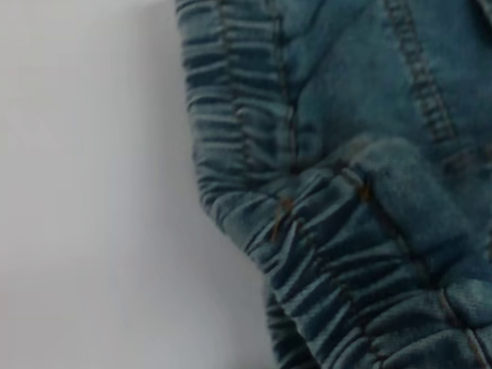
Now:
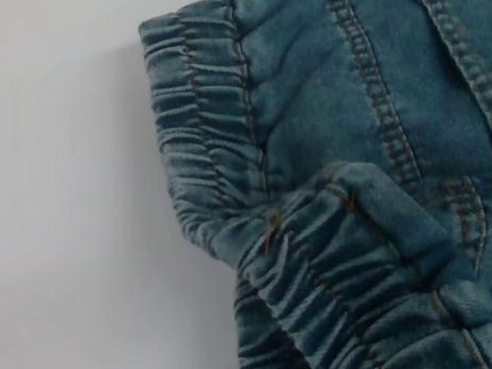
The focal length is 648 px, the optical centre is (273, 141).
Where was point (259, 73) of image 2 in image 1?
[291, 29]
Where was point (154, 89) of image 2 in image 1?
[184, 45]
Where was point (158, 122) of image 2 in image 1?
[188, 80]
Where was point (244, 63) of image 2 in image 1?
[277, 19]
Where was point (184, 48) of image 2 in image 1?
[216, 3]
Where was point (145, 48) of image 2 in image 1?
[177, 2]
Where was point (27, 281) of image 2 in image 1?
[58, 230]
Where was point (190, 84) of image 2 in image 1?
[221, 40]
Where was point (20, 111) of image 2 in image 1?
[50, 63]
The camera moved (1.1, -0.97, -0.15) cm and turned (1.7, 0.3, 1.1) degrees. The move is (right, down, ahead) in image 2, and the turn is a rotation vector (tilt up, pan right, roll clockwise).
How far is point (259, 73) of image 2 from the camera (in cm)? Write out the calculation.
Match in image 1: (291, 29)
Lens distortion: small
Without the rotation = (291, 29) rotated by (-1.7, -0.3, -1.1) degrees = (286, 48)
Disparity in x = 286 - 259 = 27 px
Pixels from centre = 286 - 273 = 13 px
Depth = (focal length * move right - pixels from centre * move ahead) / disparity = (648 * 1.1 - 13 * (-0.15)) / 27 = (712.8 - (-1.95)) / 27 = 714.75 / 27 = 26.5 cm
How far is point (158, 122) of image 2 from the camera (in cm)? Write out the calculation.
Match in image 1: (188, 80)
Lens distortion: small
Without the rotation = (188, 80) rotated by (-1.7, -0.3, -1.1) degrees = (184, 101)
Disparity in x = 184 - 158 = 26 px
Pixels from centre = 184 - 273 = -89 px
Depth = (focal length * move right - pixels from centre * move ahead) / disparity = (648 * 1.1 - (-89) * (-0.15)) / 26 = (712.8 - 13.35) / 26 = 699.45 / 26 = 26.9 cm
